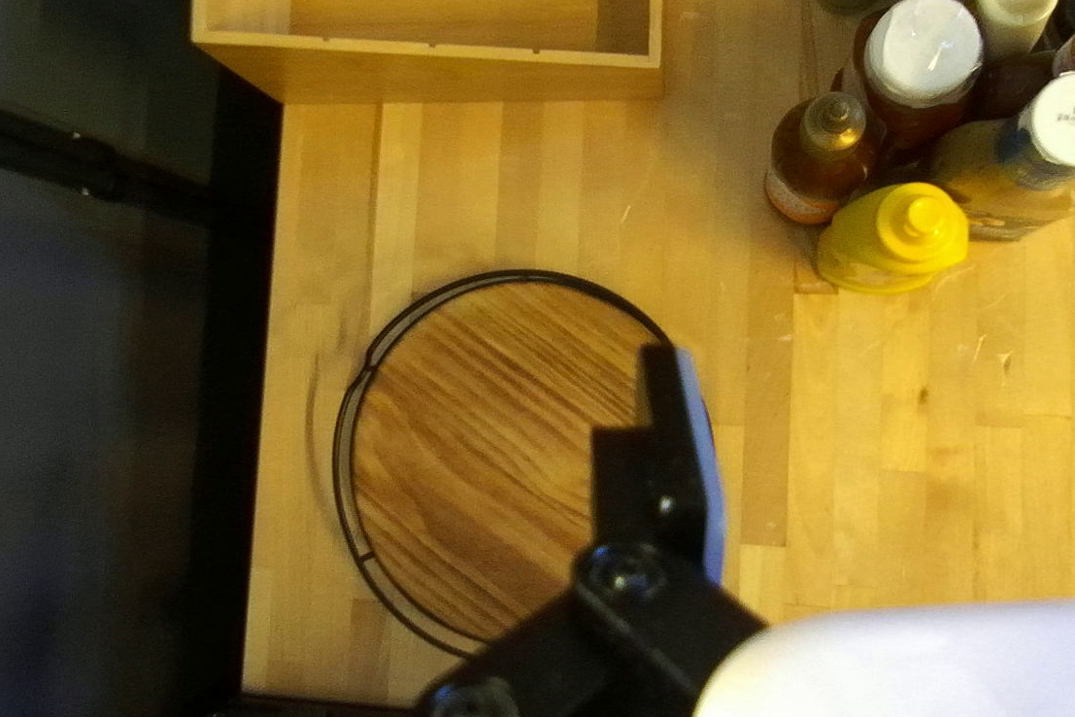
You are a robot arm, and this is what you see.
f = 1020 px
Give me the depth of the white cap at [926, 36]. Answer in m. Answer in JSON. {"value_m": 0.511}
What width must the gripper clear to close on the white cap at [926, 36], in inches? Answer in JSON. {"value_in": 2.3}
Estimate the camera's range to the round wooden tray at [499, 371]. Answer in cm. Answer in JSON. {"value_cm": 65.4}
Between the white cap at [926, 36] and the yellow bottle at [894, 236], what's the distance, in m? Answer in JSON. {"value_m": 0.101}
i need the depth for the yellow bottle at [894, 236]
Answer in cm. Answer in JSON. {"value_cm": 51.7}
